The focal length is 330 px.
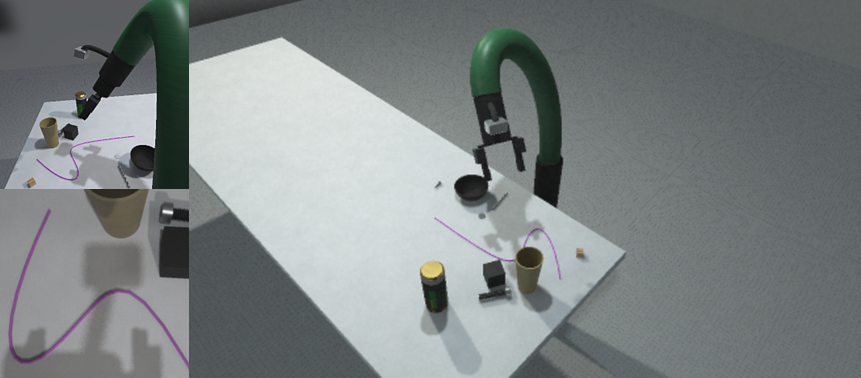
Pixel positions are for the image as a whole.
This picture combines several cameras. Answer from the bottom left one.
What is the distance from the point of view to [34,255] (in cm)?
39.1

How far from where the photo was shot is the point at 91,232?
38.9 centimetres

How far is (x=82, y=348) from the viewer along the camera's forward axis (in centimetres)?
36.0

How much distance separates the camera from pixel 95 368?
35.4cm

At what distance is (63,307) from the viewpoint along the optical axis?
373mm

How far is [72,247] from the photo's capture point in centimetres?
38.8

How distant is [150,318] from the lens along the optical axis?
0.36 m

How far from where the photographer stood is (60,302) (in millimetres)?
375

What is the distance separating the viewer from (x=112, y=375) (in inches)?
13.76
